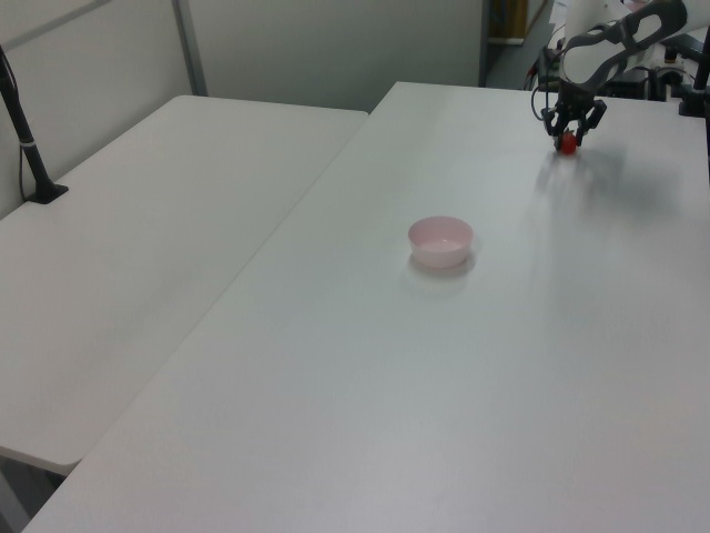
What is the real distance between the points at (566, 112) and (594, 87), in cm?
21.5
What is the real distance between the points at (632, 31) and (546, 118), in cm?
34.5
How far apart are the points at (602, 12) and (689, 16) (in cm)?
22.5
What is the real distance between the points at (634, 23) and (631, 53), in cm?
5.0
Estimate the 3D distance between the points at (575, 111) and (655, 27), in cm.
36.7
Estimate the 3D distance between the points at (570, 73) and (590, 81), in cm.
4.0
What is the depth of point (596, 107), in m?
1.460
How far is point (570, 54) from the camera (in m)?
1.227
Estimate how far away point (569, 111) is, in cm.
144.4
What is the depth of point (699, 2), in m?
1.040
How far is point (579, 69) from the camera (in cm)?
122.0
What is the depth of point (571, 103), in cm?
141.2
